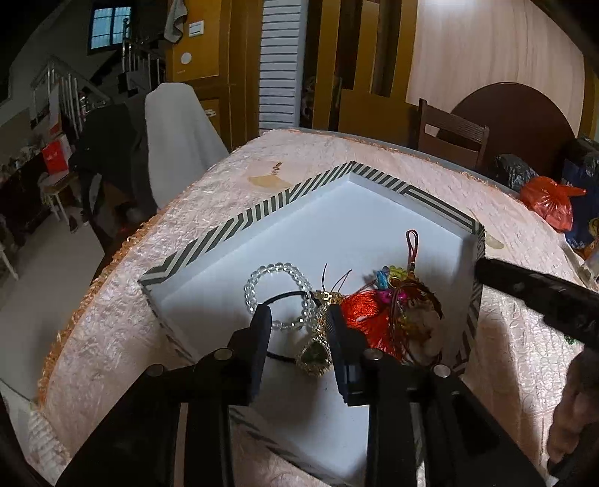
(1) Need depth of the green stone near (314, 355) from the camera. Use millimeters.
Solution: about 147 mm
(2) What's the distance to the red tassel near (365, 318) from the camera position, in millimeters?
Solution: about 168 mm
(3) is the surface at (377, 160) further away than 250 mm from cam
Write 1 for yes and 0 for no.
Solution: 1
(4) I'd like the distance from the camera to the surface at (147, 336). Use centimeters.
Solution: about 14.9 cm
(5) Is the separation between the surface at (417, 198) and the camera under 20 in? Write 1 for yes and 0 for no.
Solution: 1
